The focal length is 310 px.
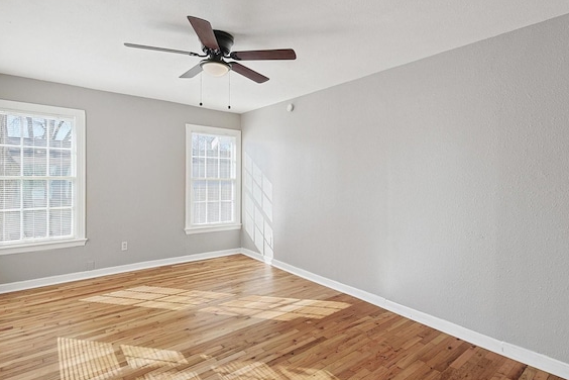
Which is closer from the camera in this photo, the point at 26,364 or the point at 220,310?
the point at 26,364

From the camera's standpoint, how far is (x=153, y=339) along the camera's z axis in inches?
107

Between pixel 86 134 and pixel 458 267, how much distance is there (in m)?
4.73

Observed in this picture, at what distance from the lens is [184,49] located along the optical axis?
291 cm

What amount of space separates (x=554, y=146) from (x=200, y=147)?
181 inches

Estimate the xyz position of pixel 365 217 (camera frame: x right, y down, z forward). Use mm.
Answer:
(948, 321, 3665)

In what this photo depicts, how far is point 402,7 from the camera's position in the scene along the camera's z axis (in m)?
2.21

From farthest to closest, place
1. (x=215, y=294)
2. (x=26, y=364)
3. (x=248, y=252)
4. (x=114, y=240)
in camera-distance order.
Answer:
(x=248, y=252) → (x=114, y=240) → (x=215, y=294) → (x=26, y=364)

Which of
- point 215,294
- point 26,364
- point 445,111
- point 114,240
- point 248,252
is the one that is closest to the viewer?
point 26,364

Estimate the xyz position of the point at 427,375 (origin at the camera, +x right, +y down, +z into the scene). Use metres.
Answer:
(1.02, 1.33, 2.30)

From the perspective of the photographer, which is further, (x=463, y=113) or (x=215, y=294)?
(x=215, y=294)

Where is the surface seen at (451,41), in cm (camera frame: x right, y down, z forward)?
(147, -131, 272)

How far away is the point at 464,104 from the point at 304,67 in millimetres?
1618

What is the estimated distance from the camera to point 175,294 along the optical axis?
3734 mm

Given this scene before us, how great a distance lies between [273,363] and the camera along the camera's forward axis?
7.91ft

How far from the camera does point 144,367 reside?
2312 millimetres

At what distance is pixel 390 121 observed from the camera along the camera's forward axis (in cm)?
336

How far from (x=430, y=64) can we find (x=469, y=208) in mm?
1429

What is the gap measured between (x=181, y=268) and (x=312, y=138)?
281 centimetres

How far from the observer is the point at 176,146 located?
16.4 ft

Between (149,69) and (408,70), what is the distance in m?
2.83

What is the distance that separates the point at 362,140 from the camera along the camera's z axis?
12.0 ft
